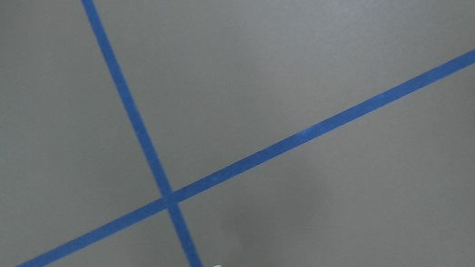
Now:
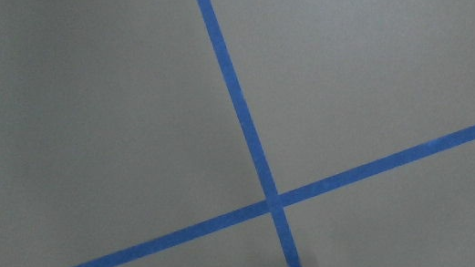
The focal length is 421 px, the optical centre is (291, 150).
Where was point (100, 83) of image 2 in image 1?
[15, 109]
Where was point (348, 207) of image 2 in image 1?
[235, 197]
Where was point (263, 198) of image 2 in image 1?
[160, 196]
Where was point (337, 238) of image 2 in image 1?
[227, 226]
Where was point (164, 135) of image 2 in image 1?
[71, 149]
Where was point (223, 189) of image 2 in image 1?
[124, 191]
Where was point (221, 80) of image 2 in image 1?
[117, 95]
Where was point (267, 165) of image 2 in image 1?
[161, 166]
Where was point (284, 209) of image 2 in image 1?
[179, 204]
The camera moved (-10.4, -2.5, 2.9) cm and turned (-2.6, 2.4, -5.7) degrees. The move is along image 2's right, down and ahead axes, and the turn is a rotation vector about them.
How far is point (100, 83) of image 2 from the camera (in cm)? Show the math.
Match in image 1: (15, 109)
Lens distortion: small
Without the rotation = (15, 109) rotated by (2.6, -2.4, 5.7) degrees = (-6, 59)
Disparity in x = -6 − 100 = -106 px
Pixels from centre = -6 − 291 = -297 px
Depth = (focal length × move right − pixels from centre × move ahead) ÷ disparity = (421 × (-10.4) − (-297) × 2.9) ÷ (-106) = (-4378.4 − (-861.3)) ÷ (-106) = -3517.1 ÷ (-106) = 33.2 cm
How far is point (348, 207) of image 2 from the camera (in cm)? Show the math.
Match in image 1: (235, 197)
Lens distortion: small
Without the rotation = (235, 197) rotated by (2.6, -2.4, 5.7) degrees = (214, 171)
Disparity in x = 214 − 348 = -134 px
Pixels from centre = 214 − 291 = -77 px
Depth = (focal length × move right − pixels from centre × move ahead) ÷ disparity = (421 × (-10.4) − (-77) × 2.9) ÷ (-134) = (-4378.4 − (-223.3)) ÷ (-134) = -4155.1 ÷ (-134) = 31.0 cm
